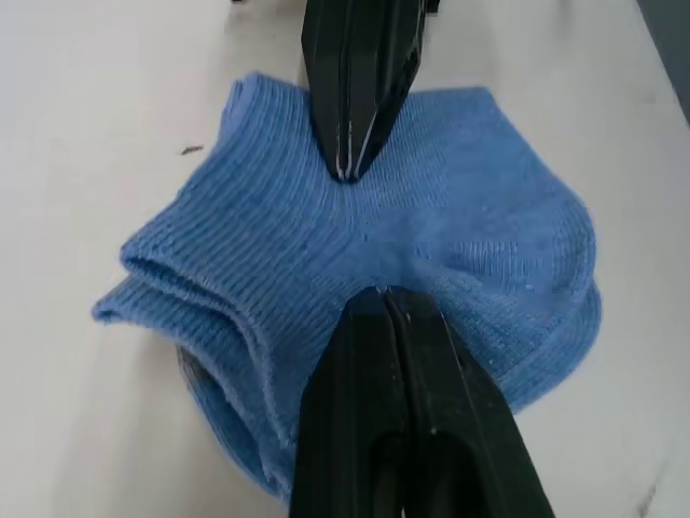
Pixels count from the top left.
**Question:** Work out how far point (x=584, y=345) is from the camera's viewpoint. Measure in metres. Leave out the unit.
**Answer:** 0.091

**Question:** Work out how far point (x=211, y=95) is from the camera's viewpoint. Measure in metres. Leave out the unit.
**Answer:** 0.143

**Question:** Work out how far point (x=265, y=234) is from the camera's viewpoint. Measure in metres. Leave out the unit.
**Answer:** 0.093

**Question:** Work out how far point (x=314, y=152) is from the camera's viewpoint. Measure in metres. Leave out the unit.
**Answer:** 0.111

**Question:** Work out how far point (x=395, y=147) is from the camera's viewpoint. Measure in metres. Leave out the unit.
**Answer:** 0.117

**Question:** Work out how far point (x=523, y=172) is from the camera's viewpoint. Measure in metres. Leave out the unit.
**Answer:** 0.116

